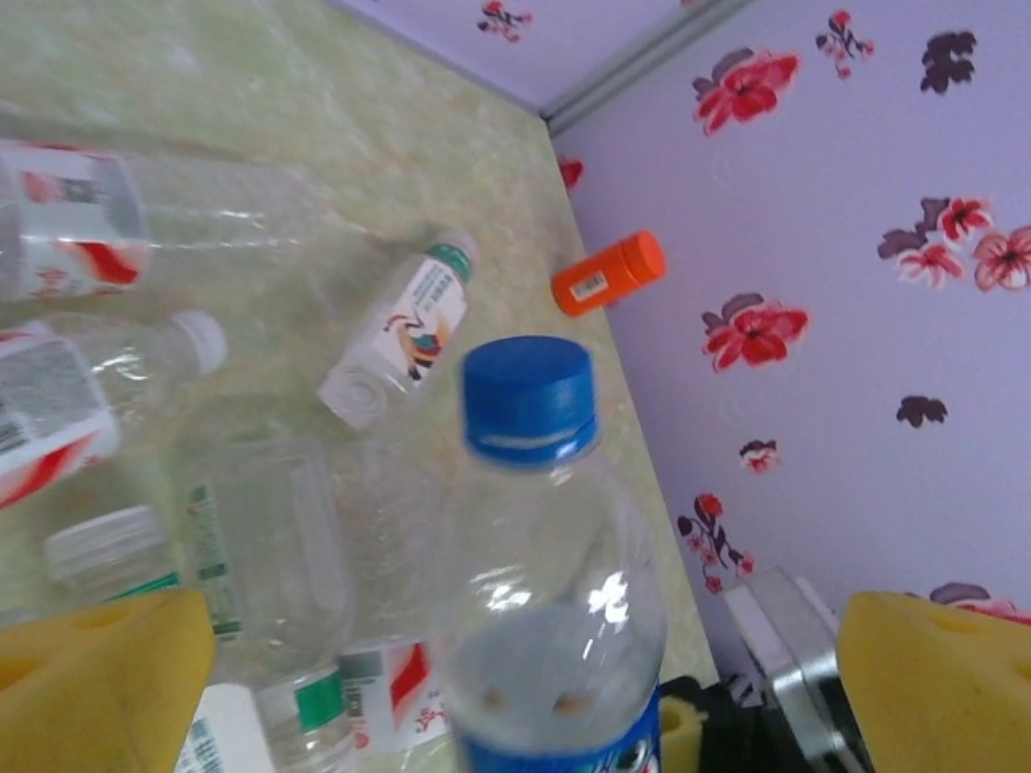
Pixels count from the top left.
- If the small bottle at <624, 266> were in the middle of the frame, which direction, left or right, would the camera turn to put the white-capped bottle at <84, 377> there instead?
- Left.
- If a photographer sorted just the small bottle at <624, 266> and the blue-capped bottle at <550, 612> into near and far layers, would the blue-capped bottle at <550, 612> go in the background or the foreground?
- The foreground.
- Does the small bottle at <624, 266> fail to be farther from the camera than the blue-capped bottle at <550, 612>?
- No.
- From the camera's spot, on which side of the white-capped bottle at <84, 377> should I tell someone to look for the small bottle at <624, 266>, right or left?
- Right.
